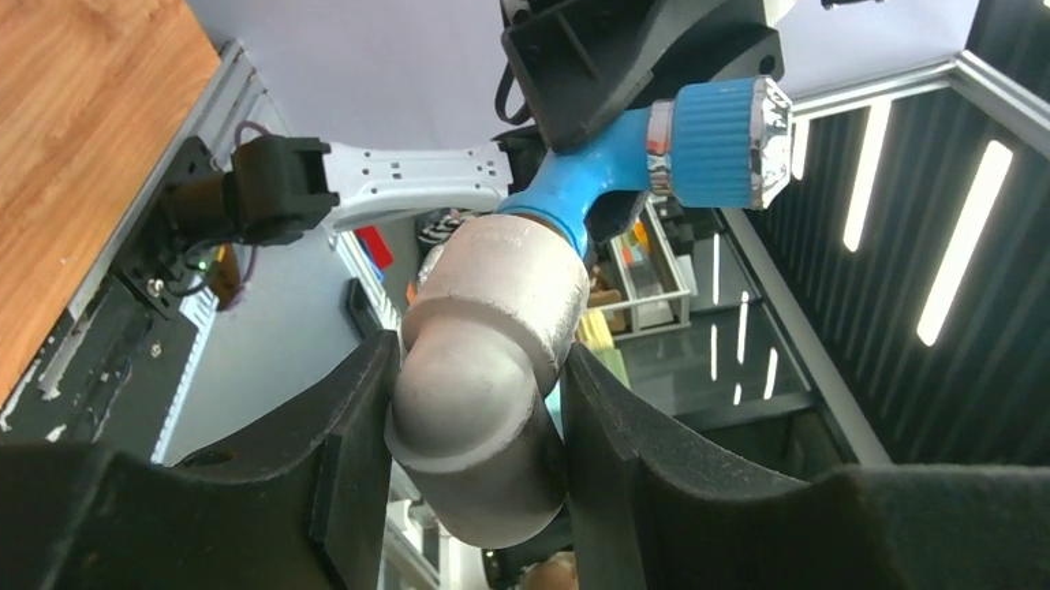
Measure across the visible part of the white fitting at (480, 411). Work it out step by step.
Real size ≈ 7.6 cm
Endpoints: (466, 541), (502, 215)
Apparent size = √((502 − 466)² + (541 − 215)²) = 328 px
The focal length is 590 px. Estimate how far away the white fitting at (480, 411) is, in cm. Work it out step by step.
Depth = focal length × real size / apparent size = 590 × 7.6 / 328 = 13.7 cm
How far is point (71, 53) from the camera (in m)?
0.457
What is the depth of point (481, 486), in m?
0.118
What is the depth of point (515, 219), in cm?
14.8
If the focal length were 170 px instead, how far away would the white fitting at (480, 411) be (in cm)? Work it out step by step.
Depth = focal length × real size / apparent size = 170 × 7.6 / 328 = 3.9 cm
